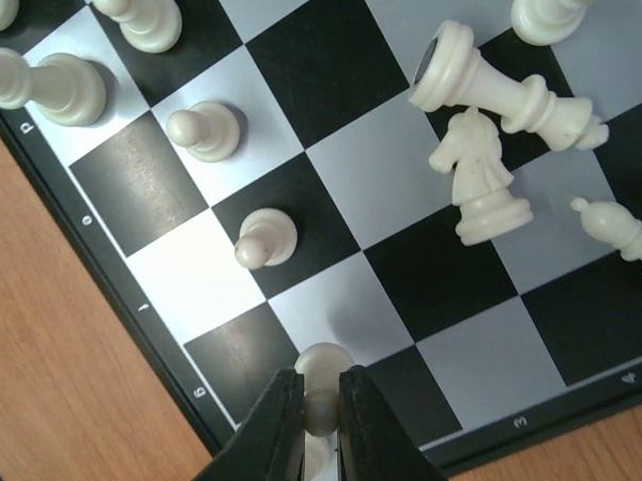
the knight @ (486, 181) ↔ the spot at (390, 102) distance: 3.1cm
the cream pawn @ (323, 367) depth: 9.8cm
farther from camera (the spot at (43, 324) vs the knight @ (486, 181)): the spot at (43, 324)
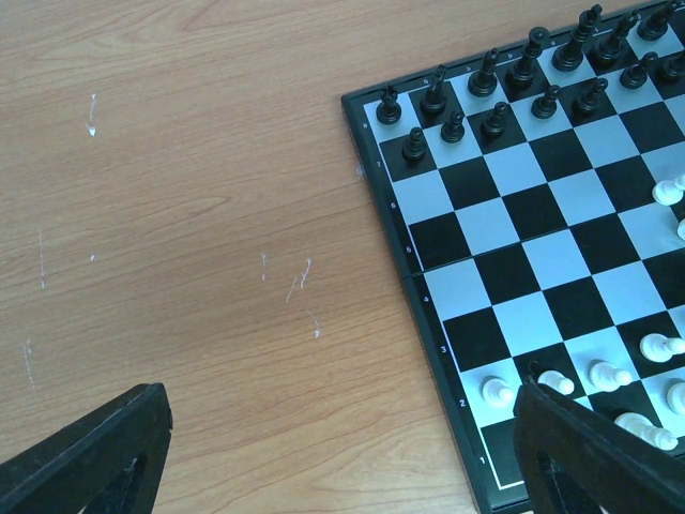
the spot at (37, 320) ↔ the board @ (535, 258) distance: 34.0cm
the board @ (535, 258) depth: 25.7cm
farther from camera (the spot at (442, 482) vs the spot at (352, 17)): the spot at (352, 17)
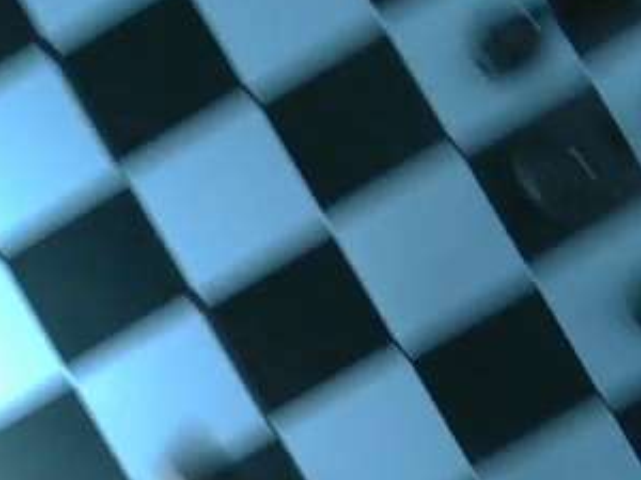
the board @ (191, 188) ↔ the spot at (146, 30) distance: 3.5cm
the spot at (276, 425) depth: 17.7cm
